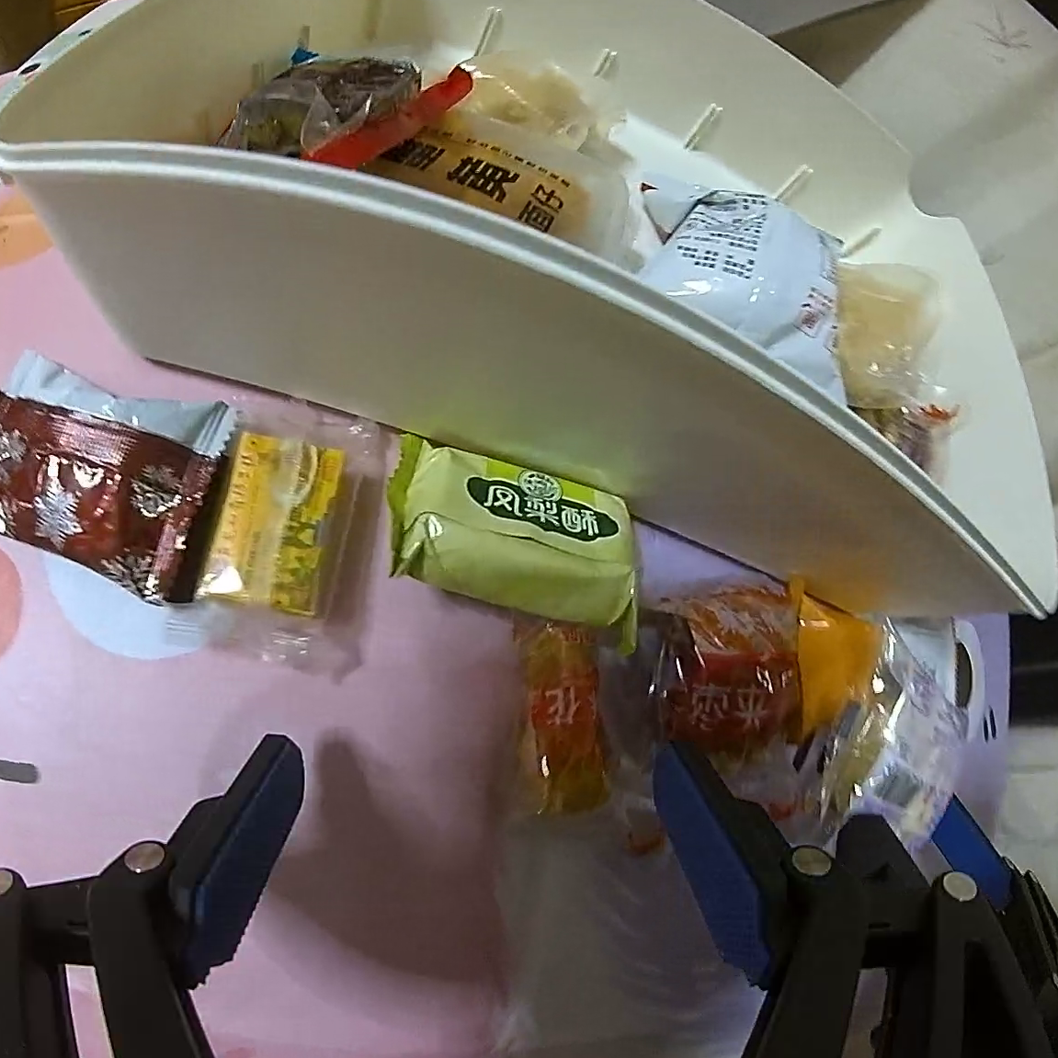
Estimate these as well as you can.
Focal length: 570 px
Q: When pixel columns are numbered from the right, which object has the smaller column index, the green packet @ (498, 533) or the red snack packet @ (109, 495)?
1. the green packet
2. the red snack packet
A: 1. the green packet
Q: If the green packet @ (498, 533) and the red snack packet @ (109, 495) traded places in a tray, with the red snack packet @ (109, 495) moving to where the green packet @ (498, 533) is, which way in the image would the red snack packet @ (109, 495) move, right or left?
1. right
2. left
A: 1. right
